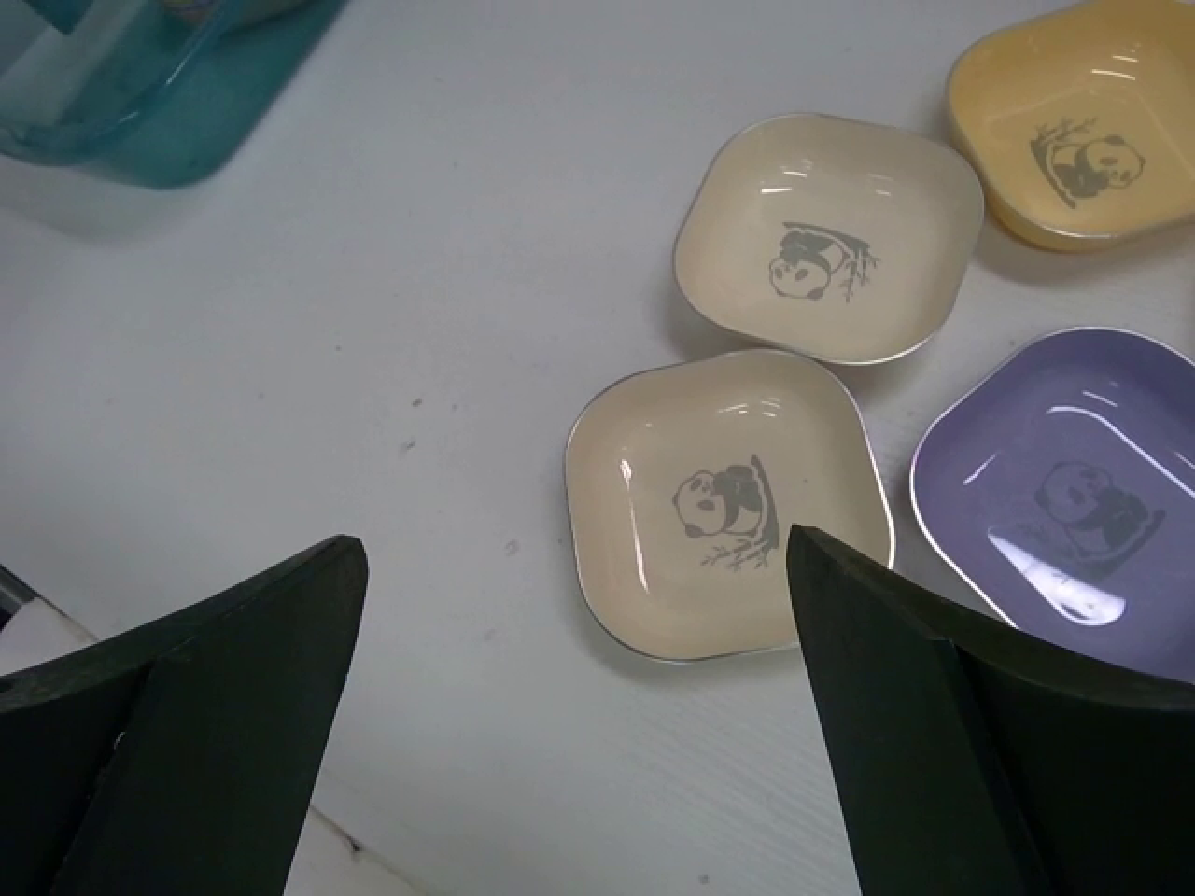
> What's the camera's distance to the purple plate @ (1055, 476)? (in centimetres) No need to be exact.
34 centimetres
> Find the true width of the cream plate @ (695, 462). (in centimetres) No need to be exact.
15 centimetres
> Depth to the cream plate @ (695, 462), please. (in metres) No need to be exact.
0.38 metres
